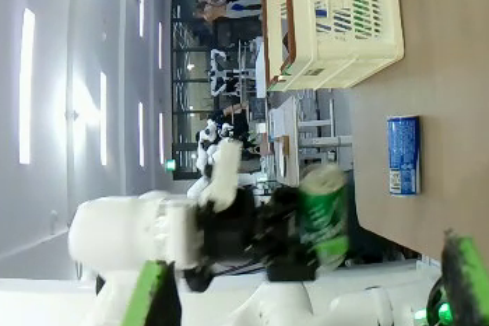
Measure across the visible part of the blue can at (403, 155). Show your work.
Actual size ≈ 13.4 cm
Opposite edges: (403, 116), (403, 195)
Size in pixels = 195 - 116 = 79 px
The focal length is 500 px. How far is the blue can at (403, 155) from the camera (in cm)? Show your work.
Depth = focal length * actual size / size in pixels = 500 * 13.4 / 79 = 84.8 cm
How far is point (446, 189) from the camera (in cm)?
73.8
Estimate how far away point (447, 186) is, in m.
0.737
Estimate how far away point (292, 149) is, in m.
3.119
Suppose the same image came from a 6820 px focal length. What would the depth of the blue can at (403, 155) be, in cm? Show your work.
Depth = focal length * actual size / size in pixels = 6820 * 13.4 / 79 = 1156.8 cm
